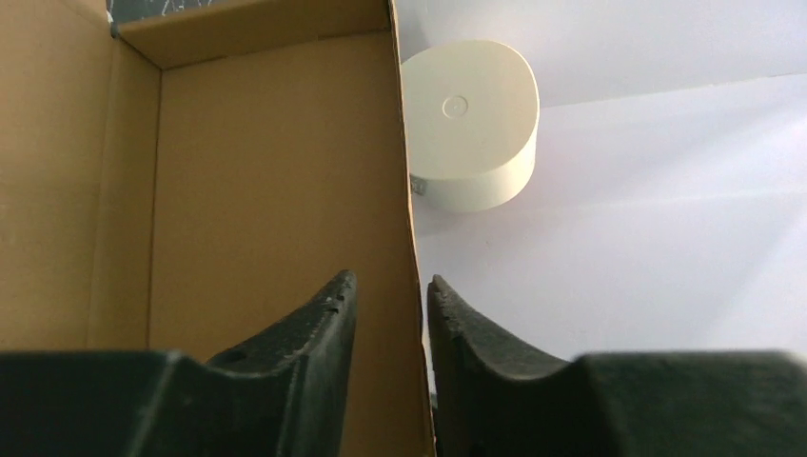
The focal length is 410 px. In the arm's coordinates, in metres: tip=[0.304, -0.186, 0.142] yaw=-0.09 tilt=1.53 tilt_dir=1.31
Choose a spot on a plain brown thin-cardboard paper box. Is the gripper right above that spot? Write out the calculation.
Plain brown thin-cardboard paper box: at (206, 176)
Where the gripper would land: (107, 307)
Error right in the picture ≈ 0.001 m
Error up in the picture ≈ 0.066 m
Picture right, in the arm's axes = (cos(yaw), sin(yaw)) = (cos(-0.09), sin(-0.09)) = (0.996, -0.090)
Picture up, in the arm's axes = (-sin(yaw), cos(yaw)) = (0.090, 0.996)
Move = error right × picture right + error up × picture up = 0.001 × (0.996, -0.090) + 0.066 × (0.090, 0.996) = (0.007, 0.066) m
New position = tip + move = (0.304, -0.186) + (0.007, 0.066) = (0.311, -0.120) m
Distance to move = √(0.007² + 0.066²) = 0.066 m
Lined up (within 0.02 m)? 0.066 ≥ 0.02, so no
